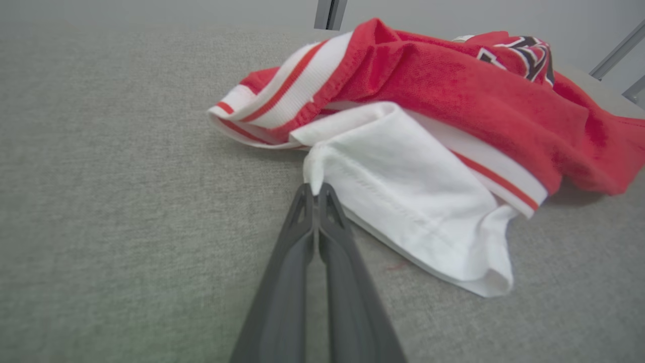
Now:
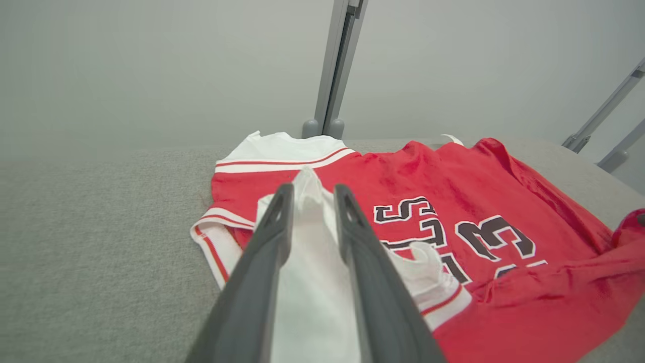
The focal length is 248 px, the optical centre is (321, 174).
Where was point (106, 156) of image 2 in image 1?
[81, 12]
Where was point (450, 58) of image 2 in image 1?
out of view
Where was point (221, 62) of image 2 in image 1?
out of view
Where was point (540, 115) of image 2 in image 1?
[555, 48]
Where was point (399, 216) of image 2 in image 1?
hidden
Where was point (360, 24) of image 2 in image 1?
out of view
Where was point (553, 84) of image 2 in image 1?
[573, 12]
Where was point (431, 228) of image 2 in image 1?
hidden
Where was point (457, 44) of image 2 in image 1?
out of view
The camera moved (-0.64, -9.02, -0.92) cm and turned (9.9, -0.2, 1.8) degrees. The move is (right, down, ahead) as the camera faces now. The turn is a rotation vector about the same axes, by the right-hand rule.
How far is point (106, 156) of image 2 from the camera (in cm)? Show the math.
Same point in image 1: (81, 12)
Lens distortion: too large to triangulate
Estimated depth ~ 25.9 cm
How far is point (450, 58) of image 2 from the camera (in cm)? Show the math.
Same point in image 1: out of view, so can't triangulate
Estimated depth ~ 59.6 cm
